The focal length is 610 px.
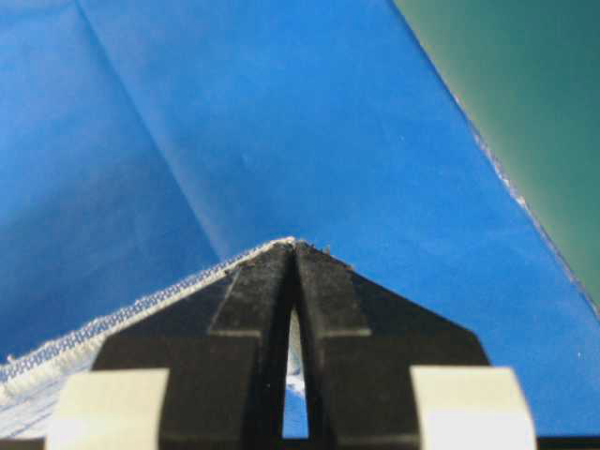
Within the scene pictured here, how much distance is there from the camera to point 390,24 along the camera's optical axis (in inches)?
14.74

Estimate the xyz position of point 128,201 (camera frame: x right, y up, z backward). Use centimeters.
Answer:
(-8.9, 1.7, -32.6)

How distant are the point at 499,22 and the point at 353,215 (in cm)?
16.3

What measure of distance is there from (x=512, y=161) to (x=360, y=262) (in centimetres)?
11.1

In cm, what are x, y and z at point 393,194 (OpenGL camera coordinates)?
(5.4, 2.2, -34.1)

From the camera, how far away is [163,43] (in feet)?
1.167

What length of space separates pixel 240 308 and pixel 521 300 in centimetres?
26.7

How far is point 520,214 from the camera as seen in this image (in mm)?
345

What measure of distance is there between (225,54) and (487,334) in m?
0.216

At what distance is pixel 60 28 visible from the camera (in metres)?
0.353

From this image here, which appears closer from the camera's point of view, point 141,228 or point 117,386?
point 117,386

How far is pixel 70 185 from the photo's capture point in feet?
1.067

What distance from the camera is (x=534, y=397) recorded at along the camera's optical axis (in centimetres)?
31.4

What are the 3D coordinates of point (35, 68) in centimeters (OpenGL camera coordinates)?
(-14.7, 9.3, -34.4)

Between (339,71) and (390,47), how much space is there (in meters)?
0.037

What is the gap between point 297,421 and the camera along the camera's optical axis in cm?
29.4

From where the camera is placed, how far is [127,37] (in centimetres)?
35.5

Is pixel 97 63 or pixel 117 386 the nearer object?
pixel 117 386

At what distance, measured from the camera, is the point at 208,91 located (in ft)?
1.146

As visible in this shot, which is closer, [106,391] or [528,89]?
[106,391]

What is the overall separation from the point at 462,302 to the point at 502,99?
0.129m
